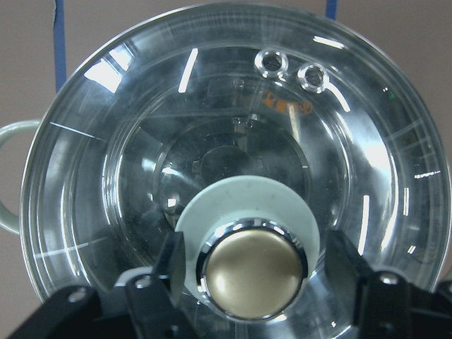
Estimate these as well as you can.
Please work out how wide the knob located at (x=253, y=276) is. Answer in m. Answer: 0.037m
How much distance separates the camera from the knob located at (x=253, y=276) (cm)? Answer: 12.9cm
